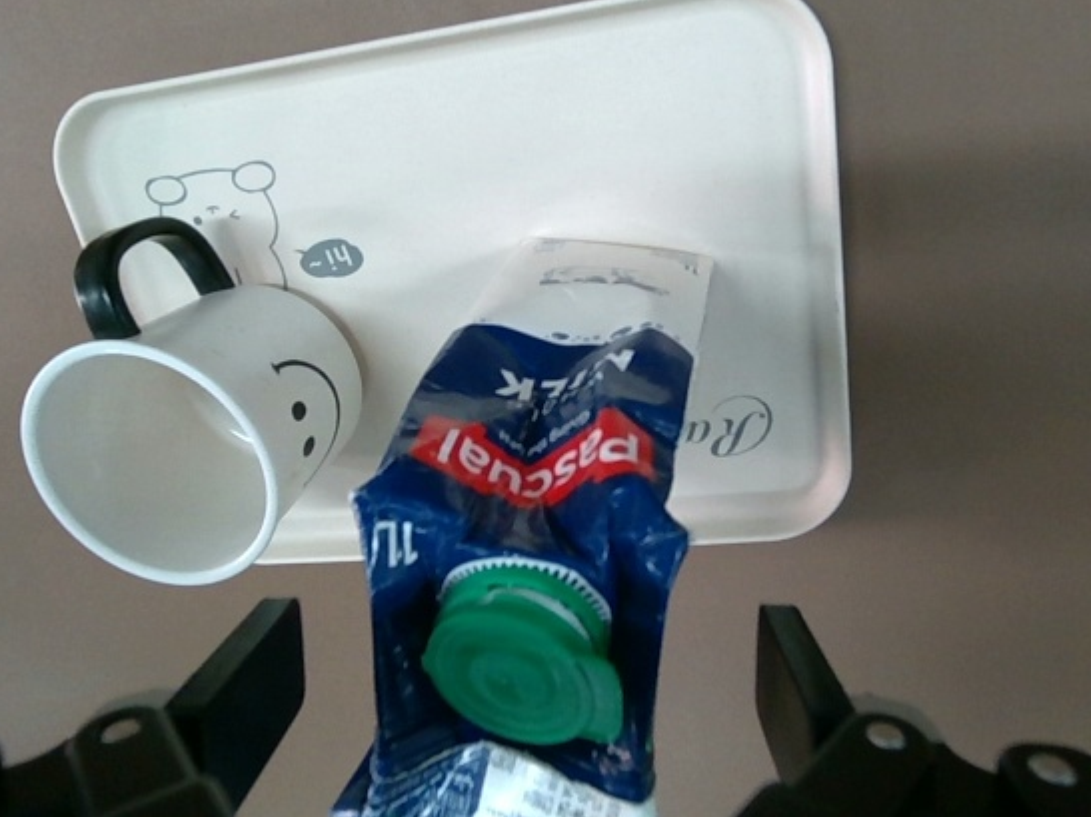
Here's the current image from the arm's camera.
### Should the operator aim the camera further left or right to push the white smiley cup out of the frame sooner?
Right.

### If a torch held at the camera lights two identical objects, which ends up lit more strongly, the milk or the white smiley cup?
The milk.

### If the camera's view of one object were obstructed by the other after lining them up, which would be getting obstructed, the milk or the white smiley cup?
The white smiley cup.

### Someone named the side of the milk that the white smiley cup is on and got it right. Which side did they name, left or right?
Left.

